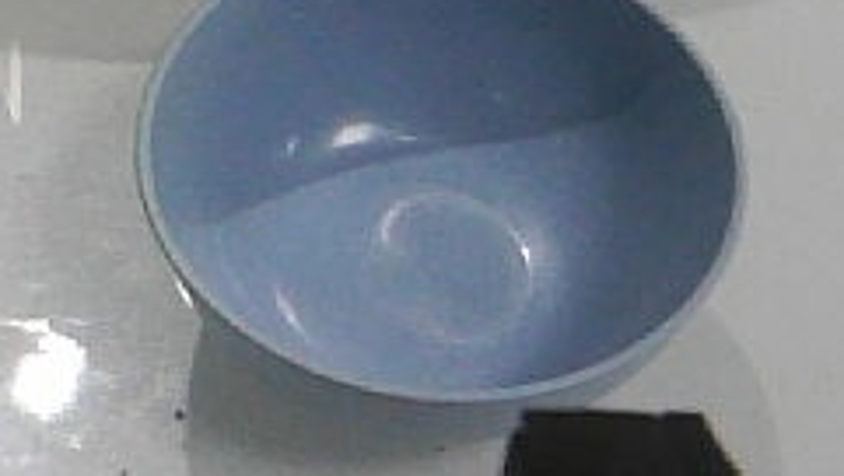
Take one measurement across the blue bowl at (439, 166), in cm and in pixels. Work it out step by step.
Real span ≈ 13.2 cm
Edges: (141, 168), (737, 168)
Span in pixels = 737 - 141 = 596 px
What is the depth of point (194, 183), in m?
0.41
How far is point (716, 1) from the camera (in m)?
0.49
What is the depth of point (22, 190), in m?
0.45
